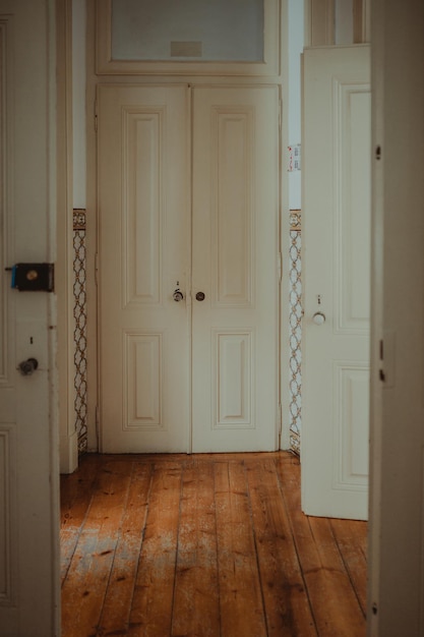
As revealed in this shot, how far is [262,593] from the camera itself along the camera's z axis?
7.68 ft

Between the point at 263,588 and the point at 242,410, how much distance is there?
1.82m

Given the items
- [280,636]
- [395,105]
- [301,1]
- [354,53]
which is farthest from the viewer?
[301,1]

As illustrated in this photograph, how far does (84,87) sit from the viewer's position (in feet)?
13.2

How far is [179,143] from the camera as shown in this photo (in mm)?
4062

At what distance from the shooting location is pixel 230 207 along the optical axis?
4.09 metres

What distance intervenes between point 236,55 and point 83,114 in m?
1.08

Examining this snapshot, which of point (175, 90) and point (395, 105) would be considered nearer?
point (395, 105)

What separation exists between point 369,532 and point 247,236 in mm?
2626

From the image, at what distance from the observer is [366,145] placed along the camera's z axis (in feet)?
9.52

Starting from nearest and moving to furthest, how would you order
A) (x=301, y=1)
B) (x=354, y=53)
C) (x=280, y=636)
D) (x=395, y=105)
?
(x=395, y=105)
(x=280, y=636)
(x=354, y=53)
(x=301, y=1)

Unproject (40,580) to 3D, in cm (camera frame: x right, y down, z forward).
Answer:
(-52, 79, 185)

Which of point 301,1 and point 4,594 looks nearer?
point 4,594

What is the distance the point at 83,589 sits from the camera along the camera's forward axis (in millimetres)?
2361

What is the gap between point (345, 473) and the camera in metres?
3.03

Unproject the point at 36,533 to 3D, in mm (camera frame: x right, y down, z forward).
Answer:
(-532, 650, 1852)

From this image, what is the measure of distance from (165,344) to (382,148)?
8.77ft

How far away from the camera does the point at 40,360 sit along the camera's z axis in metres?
1.82

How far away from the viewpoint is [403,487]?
1688 mm

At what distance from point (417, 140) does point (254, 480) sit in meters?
2.48

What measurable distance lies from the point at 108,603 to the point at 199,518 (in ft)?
2.90

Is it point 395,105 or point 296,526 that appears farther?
point 296,526

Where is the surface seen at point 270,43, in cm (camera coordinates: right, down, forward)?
(39, -181, 404)
